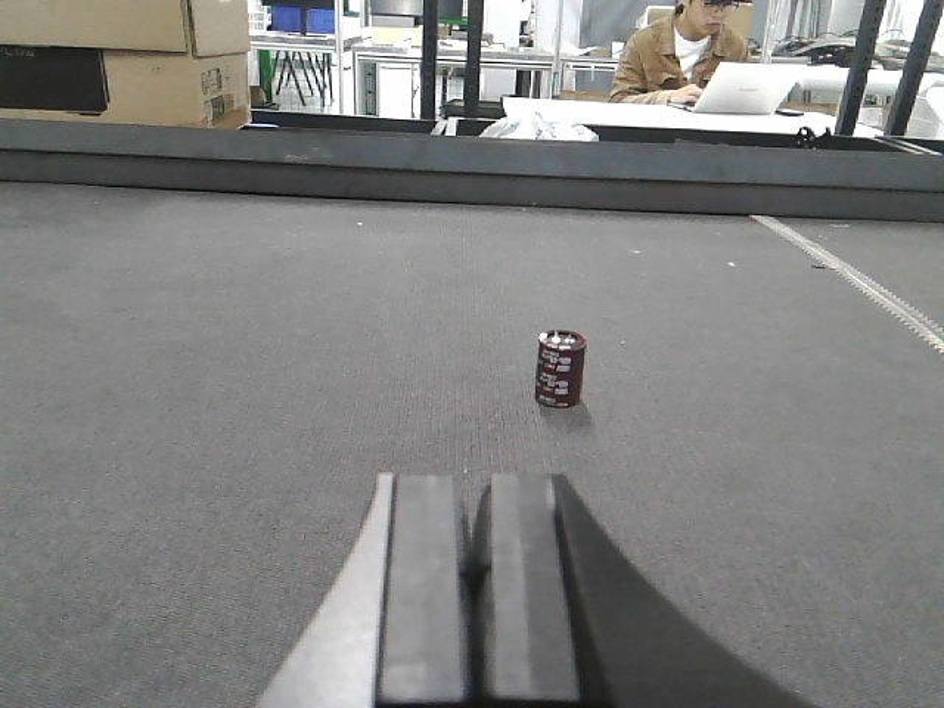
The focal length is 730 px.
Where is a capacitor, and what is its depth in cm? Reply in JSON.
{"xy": [561, 370], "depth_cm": 44.9}
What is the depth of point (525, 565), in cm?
9.0
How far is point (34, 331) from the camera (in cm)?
52.8
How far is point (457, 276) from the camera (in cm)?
67.7
